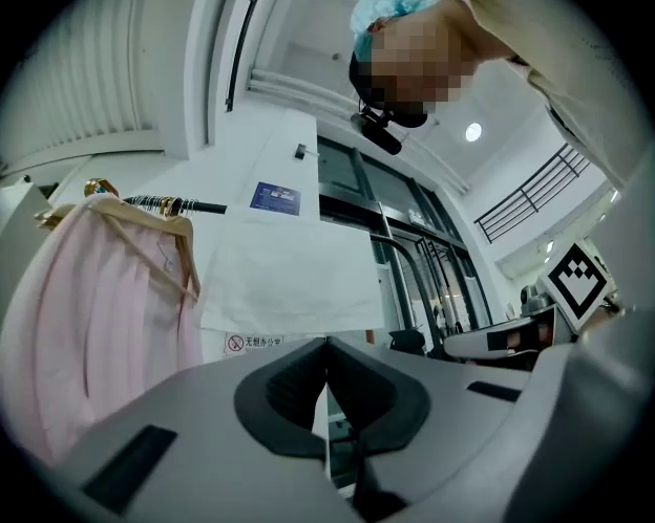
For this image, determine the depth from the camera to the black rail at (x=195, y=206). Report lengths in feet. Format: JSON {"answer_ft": 1.1}
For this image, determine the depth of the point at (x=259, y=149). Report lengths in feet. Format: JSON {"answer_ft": 3.8}
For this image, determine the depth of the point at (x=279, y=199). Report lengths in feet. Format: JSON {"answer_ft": 3.1}
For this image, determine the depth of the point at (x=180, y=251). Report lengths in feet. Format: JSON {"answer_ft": 1.0}
